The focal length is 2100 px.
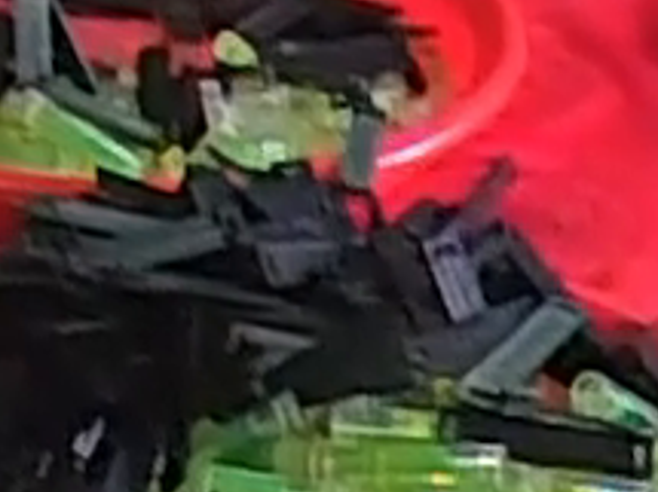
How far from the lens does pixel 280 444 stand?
1.434ft

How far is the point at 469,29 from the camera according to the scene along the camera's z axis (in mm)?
682

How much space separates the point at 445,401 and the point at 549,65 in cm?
28.0

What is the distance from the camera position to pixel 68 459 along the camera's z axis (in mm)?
417

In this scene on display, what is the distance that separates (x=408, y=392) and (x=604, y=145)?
23.2 centimetres

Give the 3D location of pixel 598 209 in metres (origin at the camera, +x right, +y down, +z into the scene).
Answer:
(0.080, -0.011, 0.629)

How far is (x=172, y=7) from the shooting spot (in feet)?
2.362

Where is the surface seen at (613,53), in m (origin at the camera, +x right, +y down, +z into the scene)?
(0.099, -0.067, 0.736)

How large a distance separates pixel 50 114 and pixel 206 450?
17.2 centimetres

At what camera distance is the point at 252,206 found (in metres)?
0.491

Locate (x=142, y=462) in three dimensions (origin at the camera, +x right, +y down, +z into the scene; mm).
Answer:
(-38, 44, 423)

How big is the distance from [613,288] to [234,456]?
20.7 cm

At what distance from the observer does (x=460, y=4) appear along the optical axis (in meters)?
0.691

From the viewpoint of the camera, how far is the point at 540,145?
65.5cm

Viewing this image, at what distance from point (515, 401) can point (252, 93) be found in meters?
0.191

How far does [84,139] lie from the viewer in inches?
22.41

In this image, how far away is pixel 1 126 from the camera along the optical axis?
577 mm
